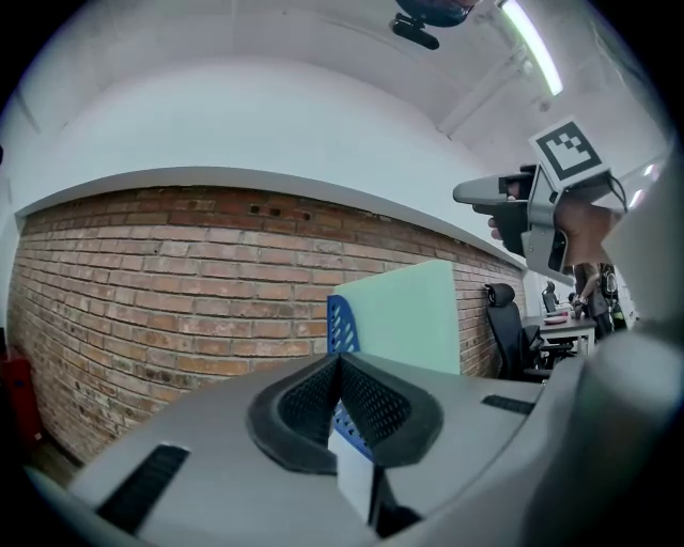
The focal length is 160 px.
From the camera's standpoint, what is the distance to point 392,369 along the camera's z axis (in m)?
0.082

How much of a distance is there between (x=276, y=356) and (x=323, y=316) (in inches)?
7.47

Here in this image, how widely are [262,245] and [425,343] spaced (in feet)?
1.696

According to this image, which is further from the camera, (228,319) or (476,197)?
(228,319)

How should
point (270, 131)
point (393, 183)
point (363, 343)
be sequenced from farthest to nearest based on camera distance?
point (393, 183), point (270, 131), point (363, 343)

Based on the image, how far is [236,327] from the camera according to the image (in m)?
0.410

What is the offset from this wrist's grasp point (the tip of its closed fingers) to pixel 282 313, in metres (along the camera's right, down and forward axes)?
(-0.186, 0.069, 0.361)

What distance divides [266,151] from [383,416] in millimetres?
639

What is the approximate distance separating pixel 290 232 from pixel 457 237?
3.086 ft

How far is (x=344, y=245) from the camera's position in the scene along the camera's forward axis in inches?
23.99

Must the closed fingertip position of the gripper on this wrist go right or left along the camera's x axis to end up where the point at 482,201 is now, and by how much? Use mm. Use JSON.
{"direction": "right", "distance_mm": 161}

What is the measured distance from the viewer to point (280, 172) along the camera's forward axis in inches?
16.77

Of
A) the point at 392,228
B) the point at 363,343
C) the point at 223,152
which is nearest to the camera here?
the point at 363,343

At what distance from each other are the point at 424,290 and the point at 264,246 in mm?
485

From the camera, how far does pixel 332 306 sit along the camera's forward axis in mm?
343

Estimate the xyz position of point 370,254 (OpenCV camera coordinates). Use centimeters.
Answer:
(11.9, -7.7, 64.4)

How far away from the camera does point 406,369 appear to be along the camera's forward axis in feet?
0.265

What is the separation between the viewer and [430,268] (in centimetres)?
18.9

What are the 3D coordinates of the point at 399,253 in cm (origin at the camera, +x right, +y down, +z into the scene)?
(26.5, -9.1, 70.5)

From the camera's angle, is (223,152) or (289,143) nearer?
(223,152)

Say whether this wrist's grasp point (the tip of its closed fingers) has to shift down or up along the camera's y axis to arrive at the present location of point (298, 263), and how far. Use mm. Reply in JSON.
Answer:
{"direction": "up", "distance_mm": 88}

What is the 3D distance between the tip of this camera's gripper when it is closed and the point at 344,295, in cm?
19.8

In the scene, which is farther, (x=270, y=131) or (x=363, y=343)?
(x=270, y=131)

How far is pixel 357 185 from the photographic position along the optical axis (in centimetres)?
51.7

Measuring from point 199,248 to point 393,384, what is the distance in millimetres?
608

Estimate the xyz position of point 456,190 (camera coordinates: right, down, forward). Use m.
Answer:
(0.156, -0.112, 0.175)

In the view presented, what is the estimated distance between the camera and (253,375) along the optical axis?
72mm
